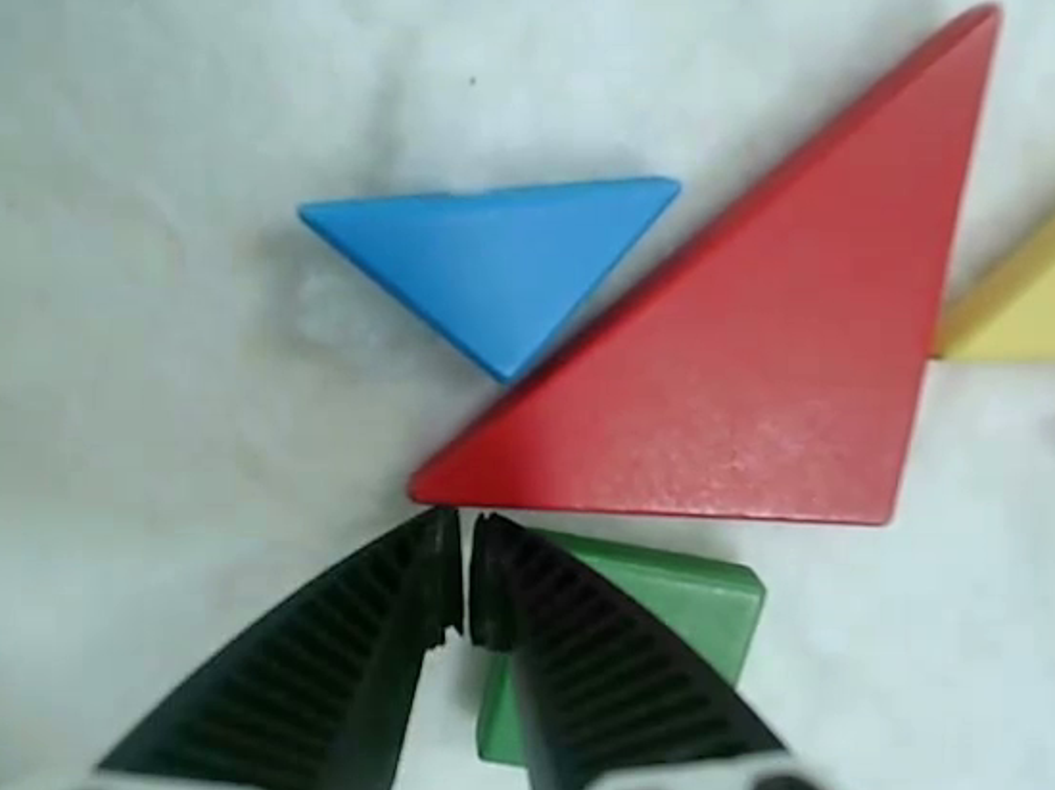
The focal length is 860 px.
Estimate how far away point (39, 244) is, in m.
0.11
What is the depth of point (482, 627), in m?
0.12
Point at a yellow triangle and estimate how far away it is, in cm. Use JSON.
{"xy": [1029, 296], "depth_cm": 11.9}
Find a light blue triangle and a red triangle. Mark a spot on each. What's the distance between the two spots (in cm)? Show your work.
Light blue triangle: at (492, 259), depth ~ 10.9 cm
Red triangle: at (750, 361), depth ~ 11.8 cm
Gap in the image plane ~ 3.7 cm
Depth gap = 11.8 - 10.9 = 0.9 cm
Straight-line distance = sqrt(gap in the image plane**2 + depth gap**2) = sqrt(3.7**2 + 0.9**2) = 3.8 cm
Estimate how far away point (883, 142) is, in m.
0.11
